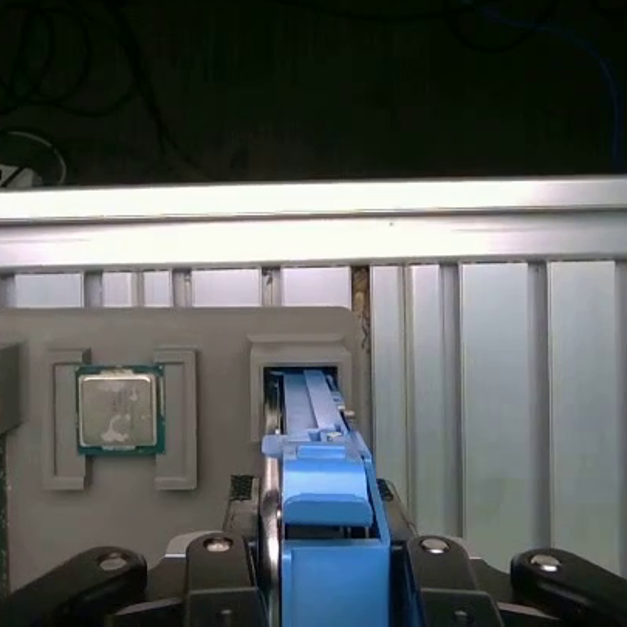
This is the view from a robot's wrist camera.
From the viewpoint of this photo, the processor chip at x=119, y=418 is 255 millimetres away.
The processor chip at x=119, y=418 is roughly 34 millimetres across.
